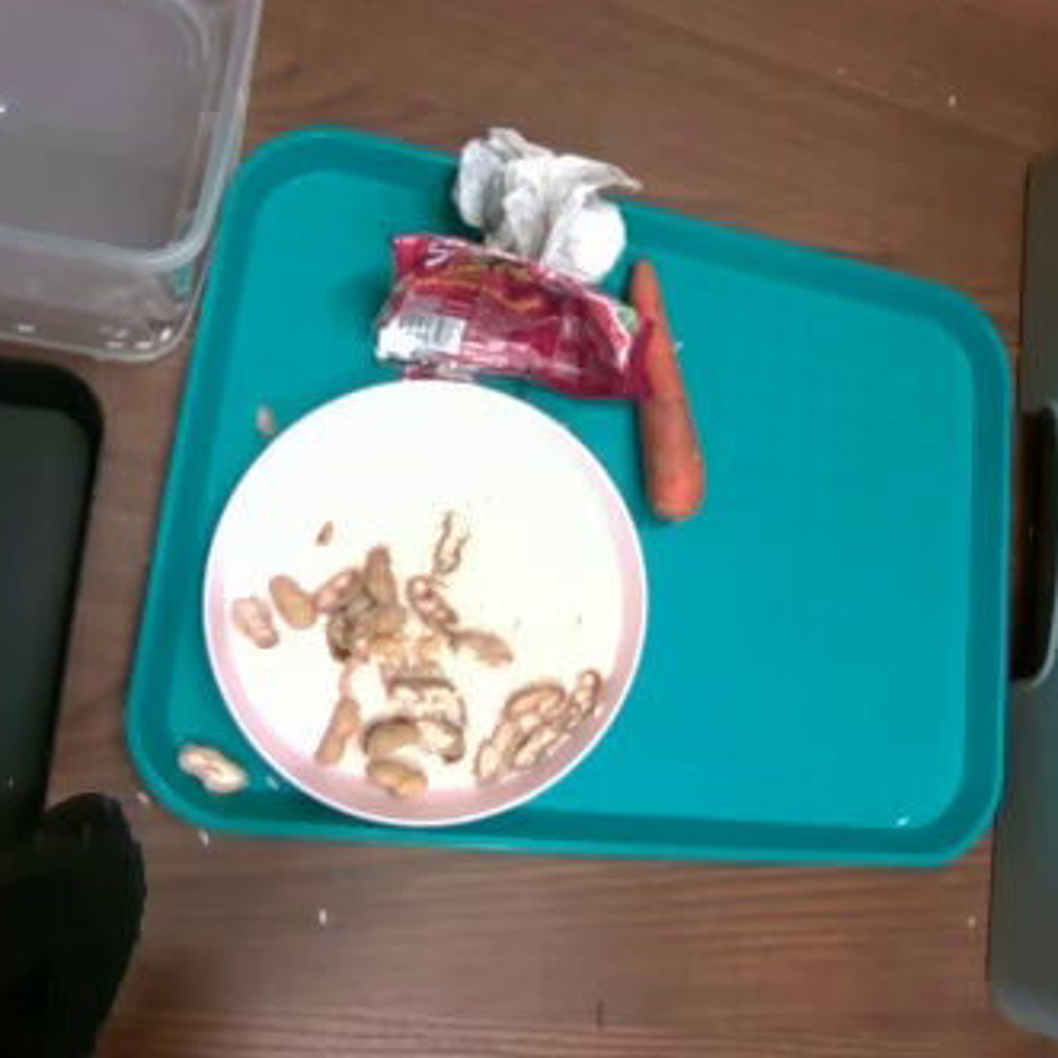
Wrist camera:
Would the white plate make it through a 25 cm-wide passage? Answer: Yes
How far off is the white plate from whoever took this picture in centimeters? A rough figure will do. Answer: Roughly 45 cm
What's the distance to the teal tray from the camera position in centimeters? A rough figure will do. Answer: Roughly 51 cm
